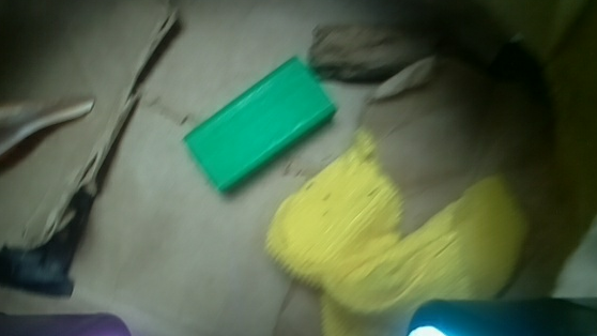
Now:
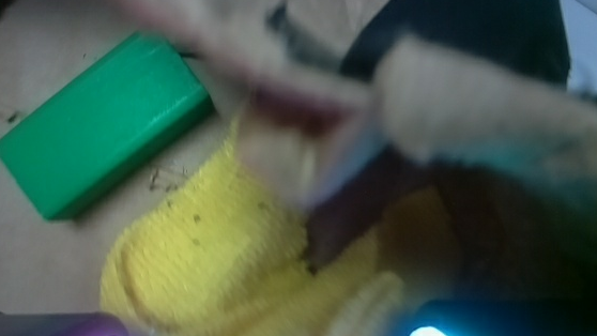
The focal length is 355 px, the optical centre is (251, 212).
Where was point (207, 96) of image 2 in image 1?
[332, 111]
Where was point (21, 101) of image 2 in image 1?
[189, 108]
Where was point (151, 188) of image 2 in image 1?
[284, 174]
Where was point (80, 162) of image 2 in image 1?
[245, 153]
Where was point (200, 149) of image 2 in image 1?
[321, 146]
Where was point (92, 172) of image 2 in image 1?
[253, 161]
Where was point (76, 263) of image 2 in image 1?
[229, 226]
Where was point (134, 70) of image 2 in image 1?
[283, 90]
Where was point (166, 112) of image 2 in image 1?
[305, 120]
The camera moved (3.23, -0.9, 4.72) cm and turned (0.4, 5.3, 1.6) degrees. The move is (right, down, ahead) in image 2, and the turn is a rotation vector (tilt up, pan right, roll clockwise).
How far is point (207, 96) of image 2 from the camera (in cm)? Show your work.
In image 1: (332, 111)
Lens distortion: small
Without the rotation = (332, 111) rotated by (-0.4, -5.3, -1.6) degrees = (295, 114)
Parallax in x = 295 - 207 = 88 px
Pixels from centre = 295 - 251 = 44 px
Depth = (focal length * move right - pixels from centre * move ahead) / parallax = (355 * 3.23 - 44 * 4.72) / 88 = (1146.65 - 207.68) / 88 = 938.97 / 88 = 10.7 cm
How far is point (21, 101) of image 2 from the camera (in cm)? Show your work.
In image 1: (189, 108)
Lens distortion: too large to triangulate
Estimated depth: about 11.3 cm
